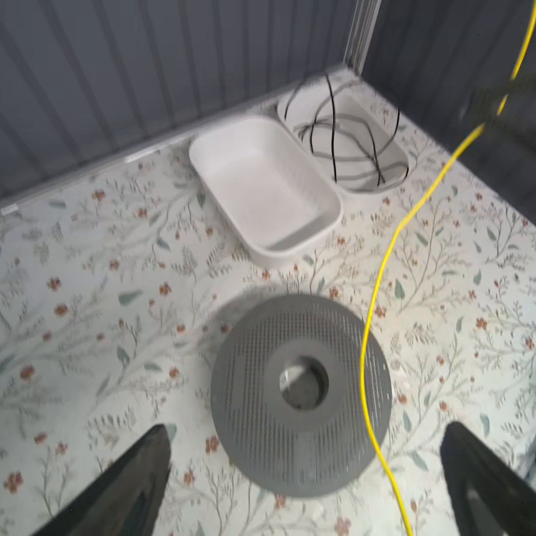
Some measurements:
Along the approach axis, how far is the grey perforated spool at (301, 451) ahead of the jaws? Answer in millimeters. 132
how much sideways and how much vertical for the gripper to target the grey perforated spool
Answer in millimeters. left by 2, then down by 201
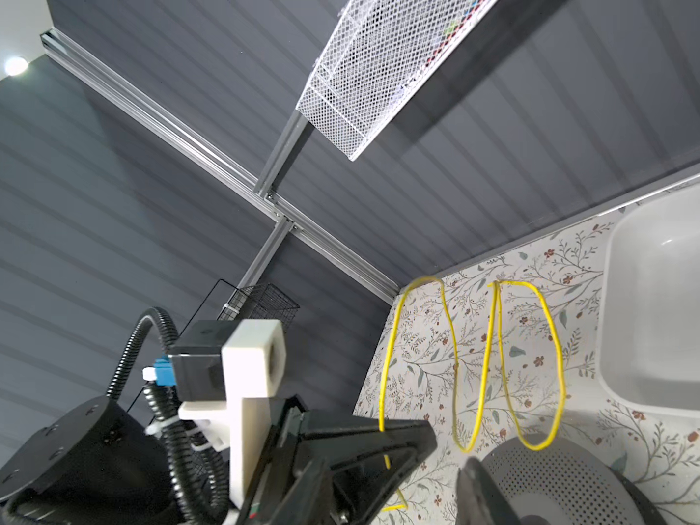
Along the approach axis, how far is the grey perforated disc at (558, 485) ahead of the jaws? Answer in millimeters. 139
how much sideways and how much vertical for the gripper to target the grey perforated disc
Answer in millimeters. right by 159, then down by 215
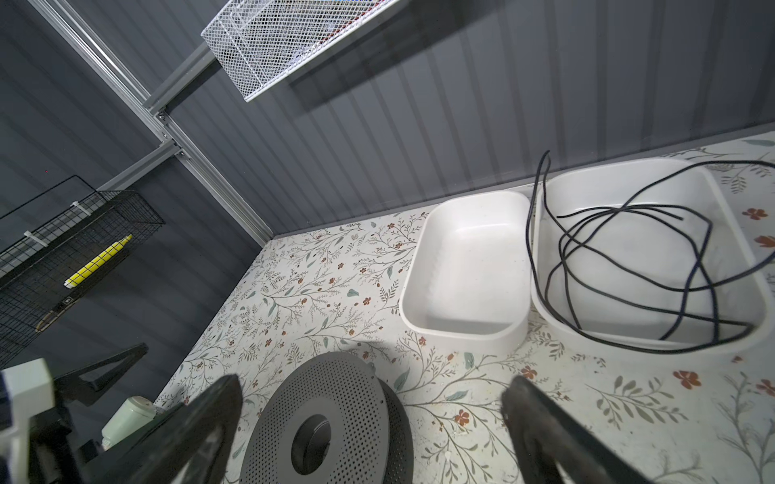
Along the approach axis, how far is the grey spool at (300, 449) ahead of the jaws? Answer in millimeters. 121
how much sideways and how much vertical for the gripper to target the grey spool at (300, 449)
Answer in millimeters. left by 85, then down by 271
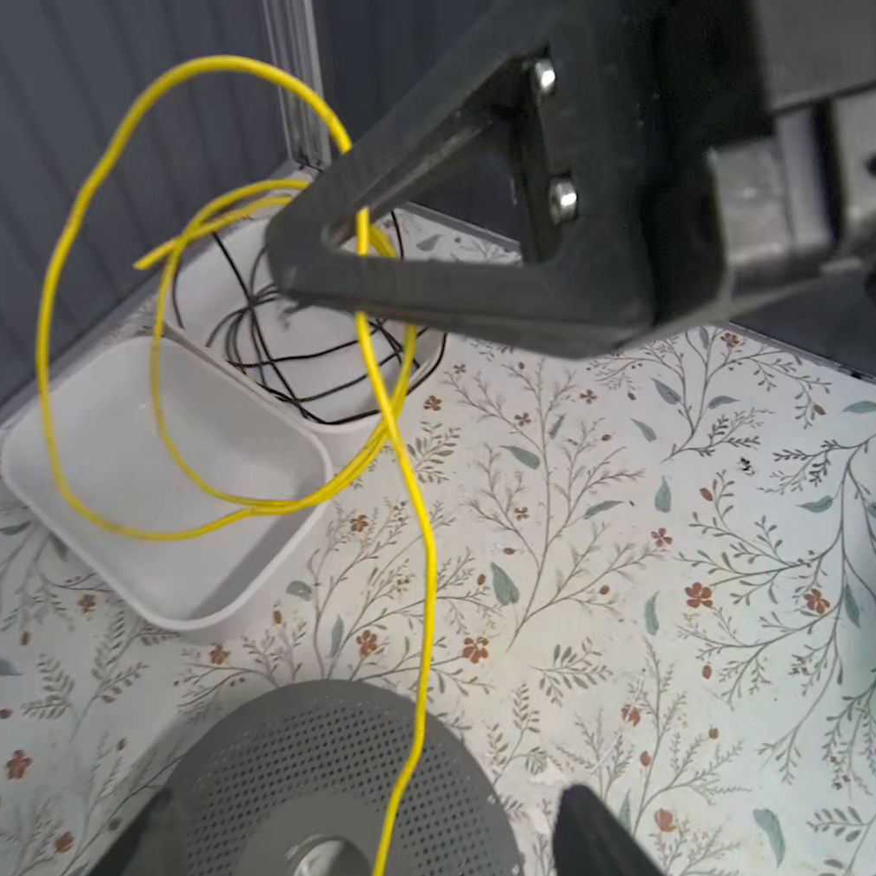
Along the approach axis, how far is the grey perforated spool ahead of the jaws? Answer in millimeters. 154
